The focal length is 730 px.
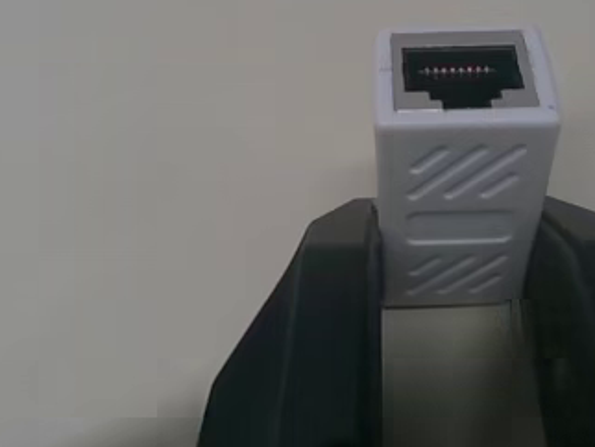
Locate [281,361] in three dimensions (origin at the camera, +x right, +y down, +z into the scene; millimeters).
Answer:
(-1, 12, 66)

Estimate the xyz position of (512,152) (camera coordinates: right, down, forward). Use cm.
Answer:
(2.3, -0.8, 7.7)

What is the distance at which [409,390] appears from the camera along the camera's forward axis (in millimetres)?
91

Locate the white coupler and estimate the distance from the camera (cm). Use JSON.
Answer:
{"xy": [466, 161], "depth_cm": 7.8}

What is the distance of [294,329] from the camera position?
6.8 cm

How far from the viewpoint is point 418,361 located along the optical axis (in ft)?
0.305

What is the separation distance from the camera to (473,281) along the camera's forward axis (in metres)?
0.092

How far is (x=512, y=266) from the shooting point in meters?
0.090

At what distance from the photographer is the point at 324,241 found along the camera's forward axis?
0.260 ft

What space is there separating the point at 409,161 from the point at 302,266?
0.053 ft

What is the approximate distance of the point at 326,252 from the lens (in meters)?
0.077

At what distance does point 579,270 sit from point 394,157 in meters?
0.022

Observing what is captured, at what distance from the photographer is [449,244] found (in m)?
0.087
